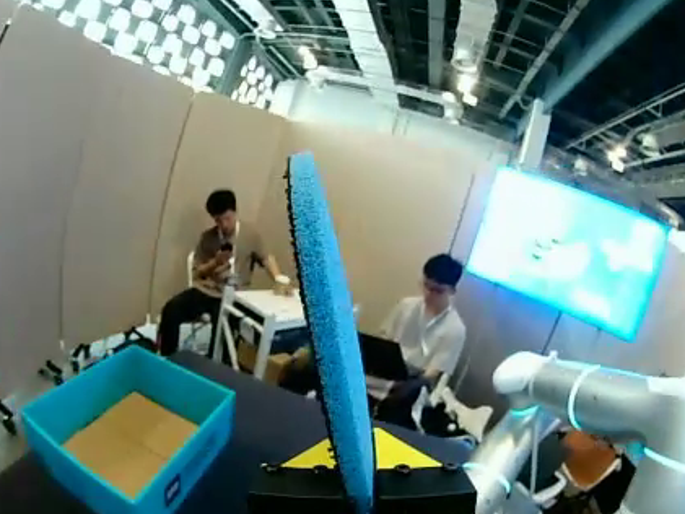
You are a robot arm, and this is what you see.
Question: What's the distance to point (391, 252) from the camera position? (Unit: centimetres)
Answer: Close to 224.3 centimetres.

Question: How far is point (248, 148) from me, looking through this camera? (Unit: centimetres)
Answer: It's roughly 248.7 centimetres from the lens.

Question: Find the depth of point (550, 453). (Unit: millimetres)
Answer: Depth: 1108 millimetres.

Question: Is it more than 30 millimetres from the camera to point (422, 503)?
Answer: yes

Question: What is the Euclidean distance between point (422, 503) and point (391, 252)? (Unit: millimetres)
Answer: 2198 millimetres

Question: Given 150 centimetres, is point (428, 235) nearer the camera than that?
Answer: no

